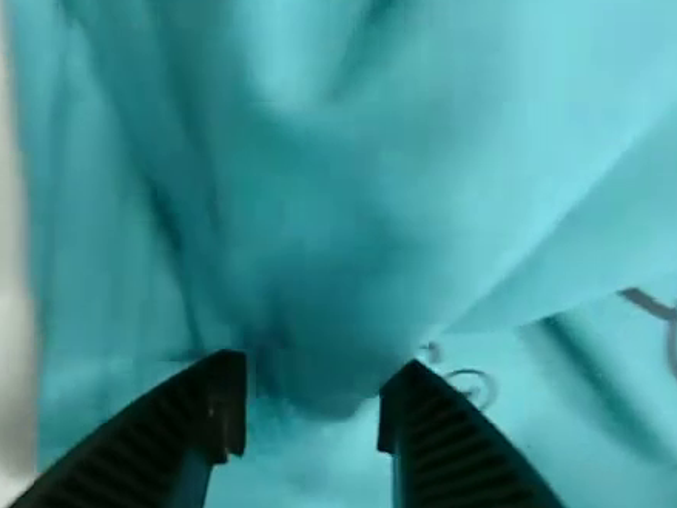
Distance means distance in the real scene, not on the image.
> Tell me the distance between point [2, 241] and point [375, 348].
Best guess: 2.8 inches.
> How far from the camera would you say point [40, 218] is?
The depth is 4.7 inches.
> At what distance from the camera does point [420, 408] appear?
It's about 4.4 inches away.
> Give an estimate of the distance between point [40, 158] and point [40, 218].
approx 0.4 inches
> How far is it from point [420, 408] over to point [275, 130]?
My estimate is 2.0 inches.
> How far into the scene is point [289, 135], counting from the camera?
4.5 inches.
> I want to know how far point [375, 348] is from the camera.
The depth is 5.2 inches.
